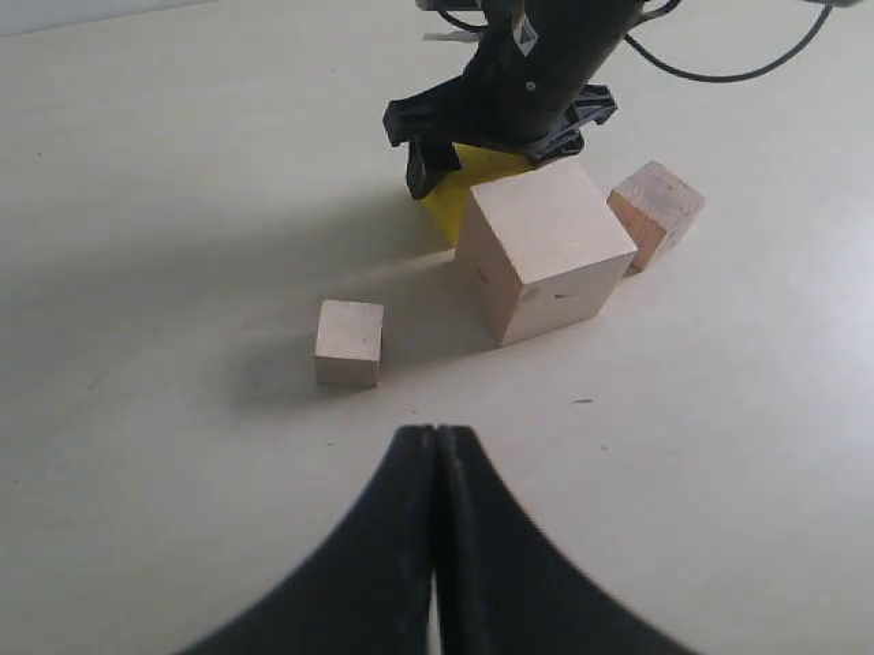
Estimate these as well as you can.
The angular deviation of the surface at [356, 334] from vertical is 89 degrees.
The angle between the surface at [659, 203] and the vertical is 89 degrees.
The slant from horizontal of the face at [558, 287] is 89 degrees.
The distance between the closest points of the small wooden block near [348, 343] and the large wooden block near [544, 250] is 69 millimeters.
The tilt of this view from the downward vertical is 30 degrees.
